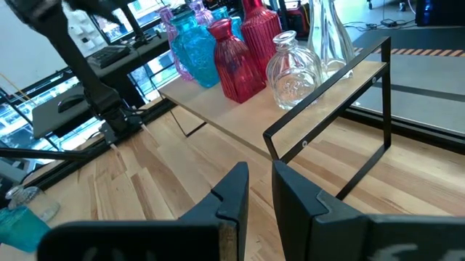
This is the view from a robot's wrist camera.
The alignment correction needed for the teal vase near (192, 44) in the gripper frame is nine centimetres left and five centimetres up.
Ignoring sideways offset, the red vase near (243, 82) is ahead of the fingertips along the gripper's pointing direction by twenty-five centimetres.
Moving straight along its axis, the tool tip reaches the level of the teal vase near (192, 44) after thirty-two centimetres.
